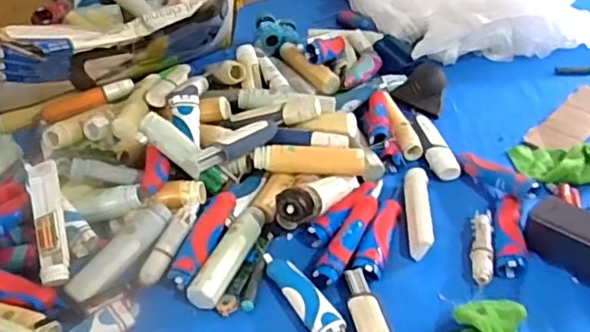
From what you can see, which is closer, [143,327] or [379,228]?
[143,327]

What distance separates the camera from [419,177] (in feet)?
2.535

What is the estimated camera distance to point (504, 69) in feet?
3.390

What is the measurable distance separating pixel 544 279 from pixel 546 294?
0.020 metres

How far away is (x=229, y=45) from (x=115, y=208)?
18.15 inches

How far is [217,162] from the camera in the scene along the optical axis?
72.9 centimetres

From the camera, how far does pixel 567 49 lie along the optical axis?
1.045 metres

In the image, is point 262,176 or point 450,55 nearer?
point 262,176

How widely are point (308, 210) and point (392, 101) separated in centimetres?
29.1

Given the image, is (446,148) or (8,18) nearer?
(446,148)

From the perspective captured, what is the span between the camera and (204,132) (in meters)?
0.789

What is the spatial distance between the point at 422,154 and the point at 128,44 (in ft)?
1.435

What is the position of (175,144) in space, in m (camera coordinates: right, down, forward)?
(-0.148, -0.027, 0.731)

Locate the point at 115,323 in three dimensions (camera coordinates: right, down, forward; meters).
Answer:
(-0.185, 0.163, 0.614)

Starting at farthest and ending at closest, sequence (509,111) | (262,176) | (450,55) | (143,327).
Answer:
(450,55)
(509,111)
(262,176)
(143,327)

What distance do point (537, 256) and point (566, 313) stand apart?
77 mm

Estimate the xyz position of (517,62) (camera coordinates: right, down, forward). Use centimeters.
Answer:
(39.4, -18.4, 104.9)

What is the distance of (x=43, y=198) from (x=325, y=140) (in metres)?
0.351

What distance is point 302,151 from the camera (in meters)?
0.754

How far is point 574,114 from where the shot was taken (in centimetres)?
90.7

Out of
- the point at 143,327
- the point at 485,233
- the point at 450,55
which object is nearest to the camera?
the point at 143,327

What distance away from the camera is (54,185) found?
69.3cm

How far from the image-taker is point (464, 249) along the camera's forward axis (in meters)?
0.700
